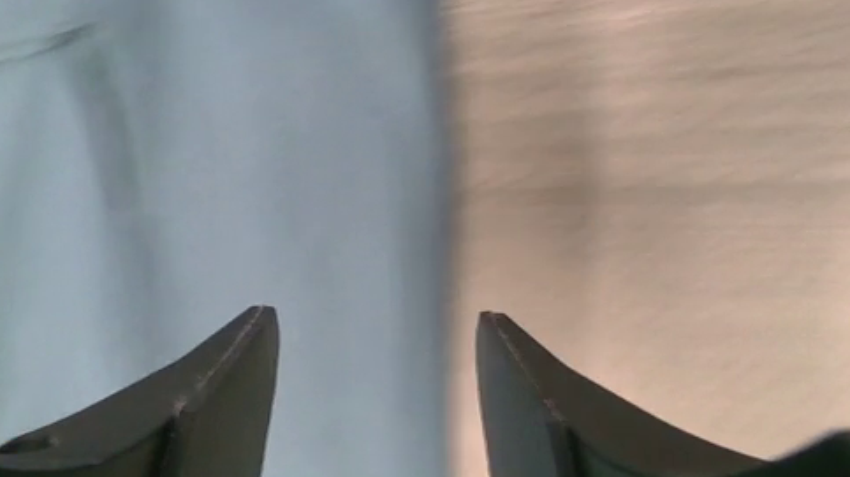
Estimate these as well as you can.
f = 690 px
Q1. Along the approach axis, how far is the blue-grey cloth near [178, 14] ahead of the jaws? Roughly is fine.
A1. 6 in

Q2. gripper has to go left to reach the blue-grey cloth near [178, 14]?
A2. yes

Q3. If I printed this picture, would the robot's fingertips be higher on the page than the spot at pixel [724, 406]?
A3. yes

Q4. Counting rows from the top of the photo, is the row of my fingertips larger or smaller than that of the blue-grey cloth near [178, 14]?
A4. larger

